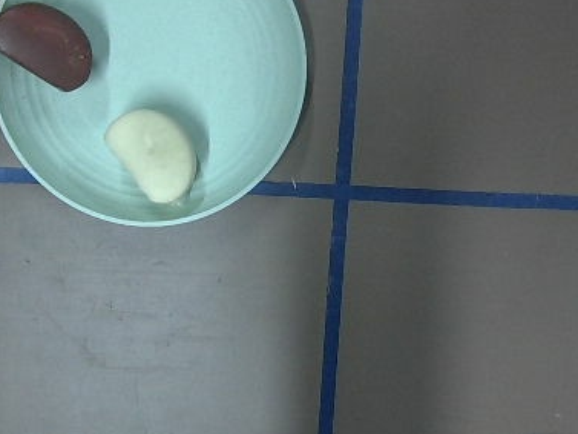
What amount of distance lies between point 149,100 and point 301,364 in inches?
8.20

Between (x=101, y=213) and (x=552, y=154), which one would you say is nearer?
(x=101, y=213)

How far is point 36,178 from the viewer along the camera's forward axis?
0.47 m

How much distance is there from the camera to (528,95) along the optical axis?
0.48 meters

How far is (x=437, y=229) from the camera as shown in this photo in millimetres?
488

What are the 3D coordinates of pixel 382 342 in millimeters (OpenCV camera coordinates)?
(64, 87, 497)

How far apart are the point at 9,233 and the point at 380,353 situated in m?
0.27

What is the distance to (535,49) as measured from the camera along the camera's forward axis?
0.48m

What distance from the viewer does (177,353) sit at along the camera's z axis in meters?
0.49

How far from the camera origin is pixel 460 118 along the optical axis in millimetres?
479

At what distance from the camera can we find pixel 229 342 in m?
0.49

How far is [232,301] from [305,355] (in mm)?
63

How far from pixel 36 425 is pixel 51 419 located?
0.01m

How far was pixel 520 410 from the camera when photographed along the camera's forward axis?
1.663 feet

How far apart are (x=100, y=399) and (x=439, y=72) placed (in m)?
0.32

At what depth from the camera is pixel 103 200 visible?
46.0cm

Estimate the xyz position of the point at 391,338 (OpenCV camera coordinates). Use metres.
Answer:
(0.070, 0.083, 0.497)

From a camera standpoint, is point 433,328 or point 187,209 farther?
point 433,328

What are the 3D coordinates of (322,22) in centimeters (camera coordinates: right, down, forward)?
(2.2, -12.9, 46.7)

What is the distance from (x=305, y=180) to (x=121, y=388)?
0.19 meters
